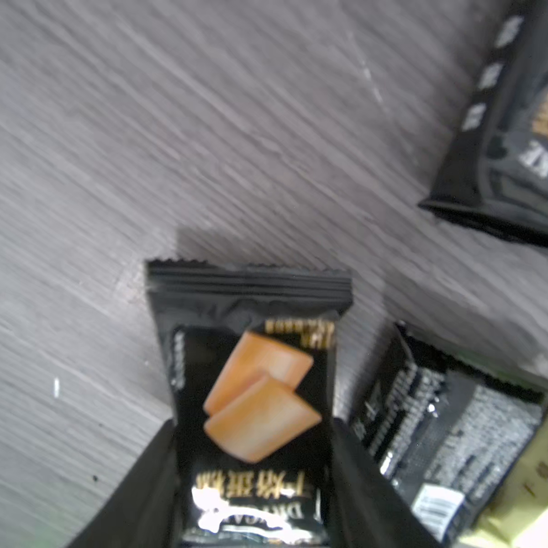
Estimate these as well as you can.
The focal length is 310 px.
- Gripper-frame vertical error to the black cookie @ (247,331)? Tell me briefly.
- Just 1.7 in up.
